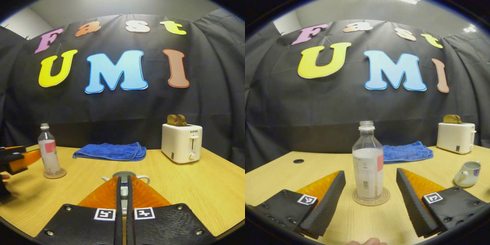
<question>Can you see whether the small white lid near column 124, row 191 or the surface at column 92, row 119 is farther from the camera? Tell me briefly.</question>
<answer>That would be the surface at column 92, row 119.</answer>
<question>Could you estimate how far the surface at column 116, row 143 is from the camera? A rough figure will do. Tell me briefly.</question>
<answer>About 658 millimeters.</answer>
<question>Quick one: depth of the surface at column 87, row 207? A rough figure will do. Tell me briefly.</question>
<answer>About 70 millimeters.</answer>
